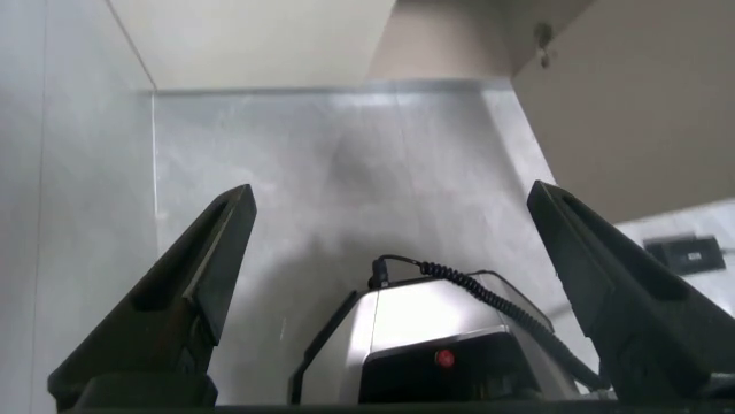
(1) How much distance separates the camera from pixel (450, 46)?
Options: 86.7 cm | 53.2 cm
Solution: 86.7 cm
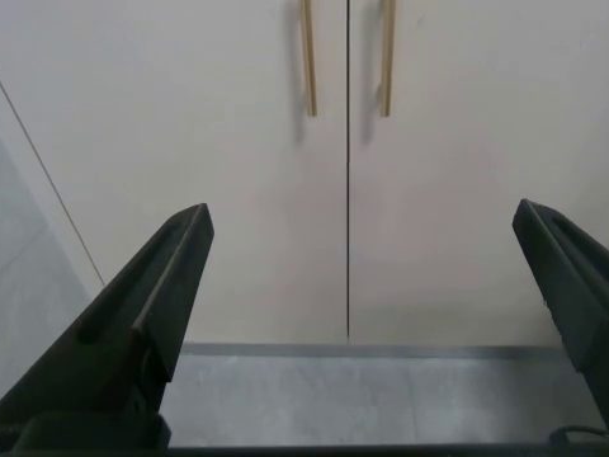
(2) How much distance separates the camera from pixel (407, 184)?
Options: 28.8 cm | 53.7 cm | 15.4 cm | 100.1 cm
Solution: 53.7 cm
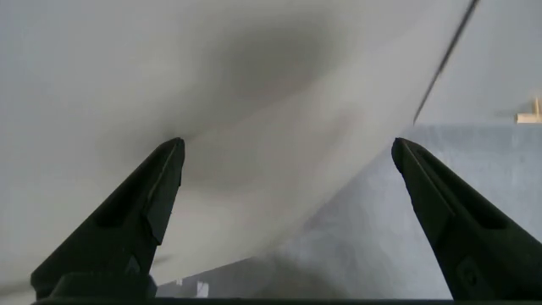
(3) How much distance separates the camera from pixel (493, 24)?
Options: 28.7 cm | 16.3 cm
Solution: 28.7 cm
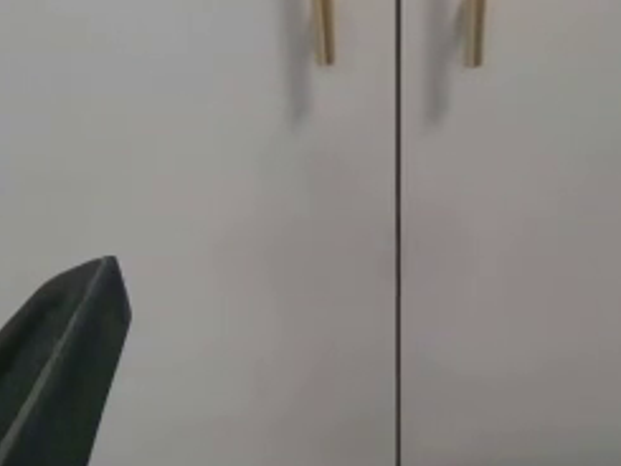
(4) How much distance separates the camera from pixel (366, 51)?
Options: 156.1 cm | 87.3 cm | 48.9 cm
Solution: 48.9 cm
